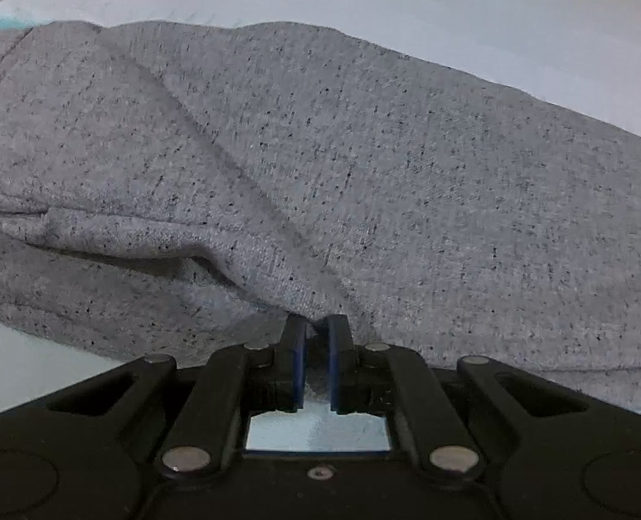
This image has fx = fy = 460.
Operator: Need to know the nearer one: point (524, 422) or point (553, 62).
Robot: Point (524, 422).
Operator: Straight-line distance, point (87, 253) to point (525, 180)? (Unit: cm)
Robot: 22.2 cm.
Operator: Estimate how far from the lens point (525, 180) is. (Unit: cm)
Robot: 22.9 cm.
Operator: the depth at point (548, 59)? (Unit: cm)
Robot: 34.4 cm.
